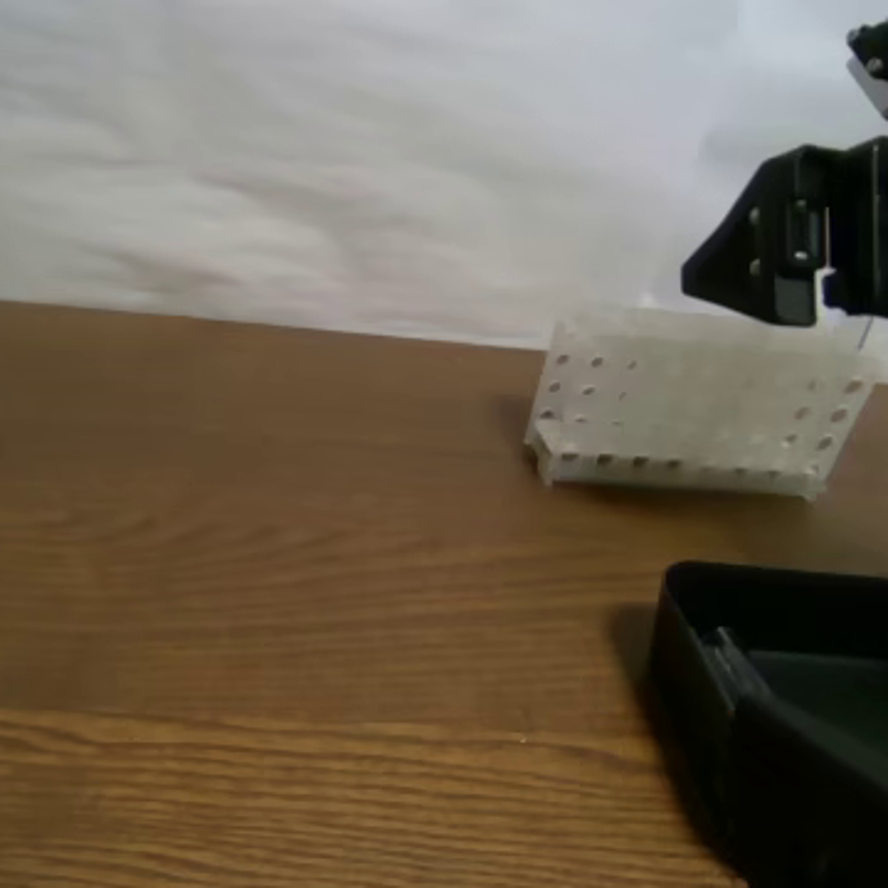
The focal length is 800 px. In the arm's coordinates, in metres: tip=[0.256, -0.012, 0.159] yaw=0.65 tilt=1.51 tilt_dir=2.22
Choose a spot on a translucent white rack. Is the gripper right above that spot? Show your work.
Translucent white rack: pixel (706, 403)
Going straight down, the gripper lands: below the image
Gap right in the image ~ 0.218 m
Gap up in the image ~ 0.348 m
Image right, in the arm's axes = (cos(yaw), sin(yaw)) = (cos(0.65), sin(0.65)) = (0.796, 0.605)
Image up, in the arm's axes = (-sin(yaw), cos(yaw)) = (-0.605, 0.796)
Move = gap right * image right + gap up * image up = 0.218 * (0.796, 0.605) + 0.348 * (-0.605, 0.796) = (-0.037, 0.409) m
Target = tip + move = (0.256, -0.012) + (-0.037, 0.409) = (0.219, 0.397) m
Distance to move = sqrt((-0.037)**2 + 0.409**2) = 0.411 m
Lined up (within 0.02 m)? 0.411 >= 0.02, so no
